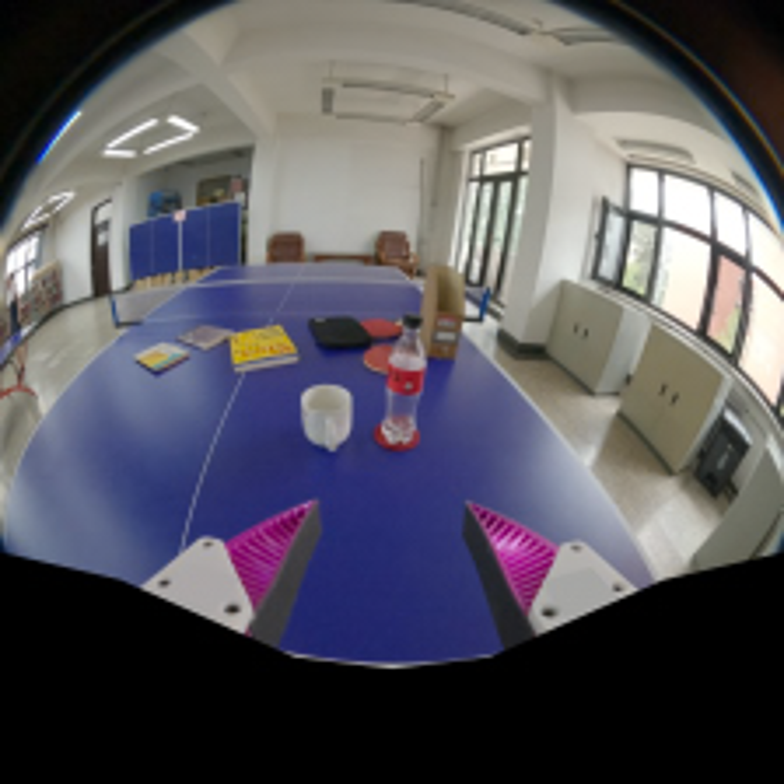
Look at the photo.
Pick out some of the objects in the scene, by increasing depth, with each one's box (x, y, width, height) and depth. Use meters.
1. clear plastic bottle: [382, 315, 45, 129], 0.488 m
2. white mug: [301, 385, 53, 67], 0.587 m
3. small colorful book: [136, 343, 53, 28], 0.773 m
4. small colorful book: [231, 326, 67, 45], 0.835 m
5. cardboard box: [420, 266, 46, 94], 0.869 m
6. small colorful book: [178, 326, 56, 24], 0.900 m
7. black pouch: [308, 315, 63, 31], 1.008 m
8. red table tennis paddle: [360, 318, 42, 22], 1.084 m
9. beige metal cabinet: [546, 280, 102, 116], 2.445 m
10. brown armchair: [266, 231, 38, 31], 5.229 m
11. brown armchair: [374, 231, 46, 45], 5.808 m

